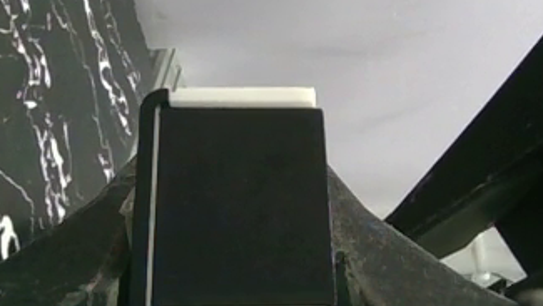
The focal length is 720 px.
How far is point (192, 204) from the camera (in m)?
0.086
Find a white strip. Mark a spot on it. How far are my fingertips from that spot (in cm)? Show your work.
Where the fingertips would meet: pixel (232, 163), depth ≈ 14.9 cm
White strip: pixel (196, 96), depth ≈ 9.3 cm
Ahead = object depth − fingertip depth = 9.3 − 14.9 = -5.6 cm
Right of the fingertips ≈ -0.4 cm
Down from the fingertips ≈ -1.5 cm
Straight-line distance = √(ahead² + right² + down²) = √((-5.6)² + (-0.4)² + (-1.5)²) = 5.8 cm
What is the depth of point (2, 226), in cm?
41.0
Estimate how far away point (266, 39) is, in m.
0.802
